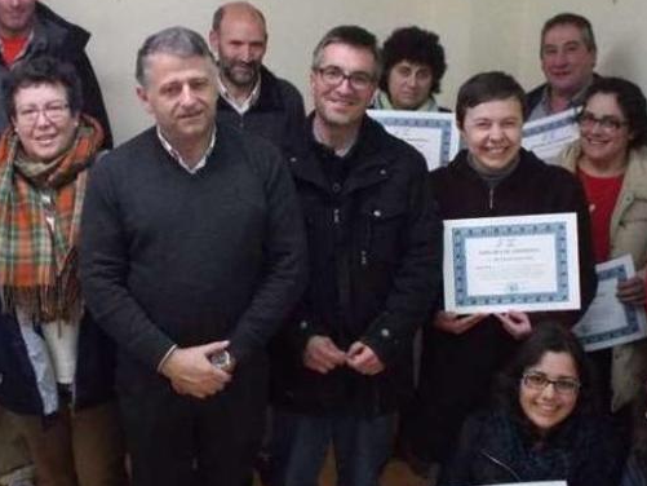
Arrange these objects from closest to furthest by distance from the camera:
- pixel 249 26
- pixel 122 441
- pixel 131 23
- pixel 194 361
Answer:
pixel 194 361, pixel 122 441, pixel 249 26, pixel 131 23

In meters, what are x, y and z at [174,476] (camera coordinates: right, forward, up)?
(-0.37, 2.44, -0.58)

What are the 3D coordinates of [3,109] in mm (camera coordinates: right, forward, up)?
(-1152, 3522, 481)

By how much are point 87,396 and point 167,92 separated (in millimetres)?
846

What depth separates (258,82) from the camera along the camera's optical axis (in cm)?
337

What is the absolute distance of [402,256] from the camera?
2480mm

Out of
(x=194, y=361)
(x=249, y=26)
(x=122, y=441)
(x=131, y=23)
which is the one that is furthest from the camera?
(x=131, y=23)

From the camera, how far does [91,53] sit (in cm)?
408

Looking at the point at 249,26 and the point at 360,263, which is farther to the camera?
the point at 249,26

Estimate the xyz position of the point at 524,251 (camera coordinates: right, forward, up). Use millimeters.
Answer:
(515, 2541, -22)

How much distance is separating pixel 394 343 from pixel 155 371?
59 centimetres

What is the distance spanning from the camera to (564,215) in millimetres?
2524

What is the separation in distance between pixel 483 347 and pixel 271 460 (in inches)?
26.1

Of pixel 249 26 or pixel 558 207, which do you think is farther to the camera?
pixel 249 26

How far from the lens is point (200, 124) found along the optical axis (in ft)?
7.25

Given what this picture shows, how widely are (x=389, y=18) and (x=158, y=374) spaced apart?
8.67 ft

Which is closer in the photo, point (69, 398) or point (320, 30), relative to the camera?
point (69, 398)

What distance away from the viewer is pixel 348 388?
2503 mm

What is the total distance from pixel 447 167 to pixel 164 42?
0.86 meters

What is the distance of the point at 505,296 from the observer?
2549 millimetres

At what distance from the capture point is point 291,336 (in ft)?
8.13

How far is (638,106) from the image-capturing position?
2.98 metres

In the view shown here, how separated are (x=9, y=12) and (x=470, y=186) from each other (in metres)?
1.85
